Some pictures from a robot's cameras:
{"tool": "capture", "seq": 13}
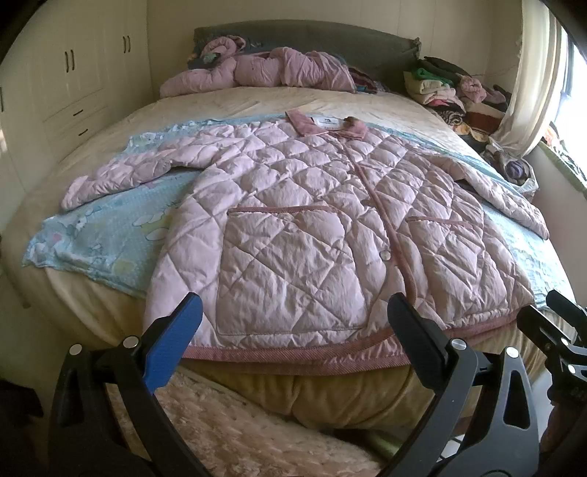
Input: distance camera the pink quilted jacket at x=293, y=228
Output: 26.6cm
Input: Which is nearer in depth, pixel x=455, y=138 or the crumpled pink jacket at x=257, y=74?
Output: Pixel x=455, y=138
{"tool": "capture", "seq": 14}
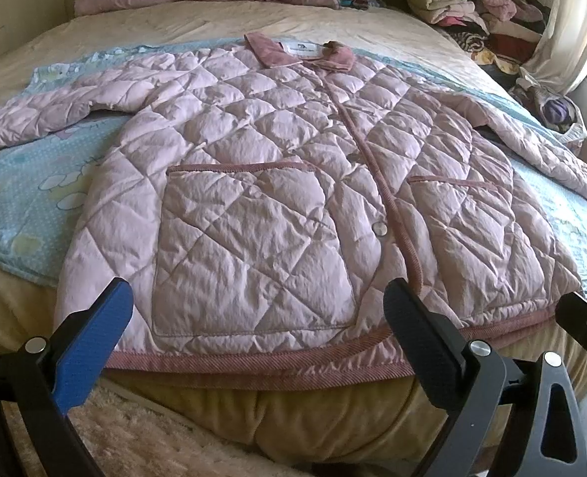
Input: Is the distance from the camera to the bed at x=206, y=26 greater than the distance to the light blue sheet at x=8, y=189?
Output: Yes
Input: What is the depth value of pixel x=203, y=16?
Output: 87.2cm
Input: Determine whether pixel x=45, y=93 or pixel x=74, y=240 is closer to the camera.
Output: Pixel x=74, y=240
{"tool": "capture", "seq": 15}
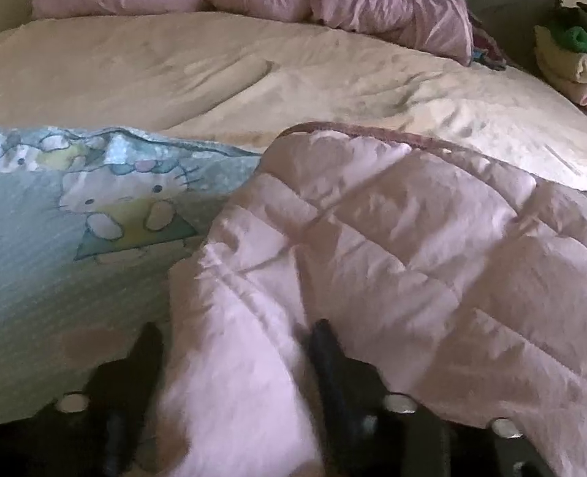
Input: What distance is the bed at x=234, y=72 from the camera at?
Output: 51.6cm
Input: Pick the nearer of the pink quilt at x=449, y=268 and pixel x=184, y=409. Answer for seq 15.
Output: Pixel x=184, y=409
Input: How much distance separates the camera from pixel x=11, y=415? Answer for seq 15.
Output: 12.1cm
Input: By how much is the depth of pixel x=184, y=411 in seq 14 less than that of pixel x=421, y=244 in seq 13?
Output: 5.8cm
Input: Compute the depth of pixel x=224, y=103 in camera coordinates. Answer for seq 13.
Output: 93.3cm
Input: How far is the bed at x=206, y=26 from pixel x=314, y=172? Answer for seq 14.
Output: 80.2cm
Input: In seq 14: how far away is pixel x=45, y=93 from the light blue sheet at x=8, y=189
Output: 25.7cm
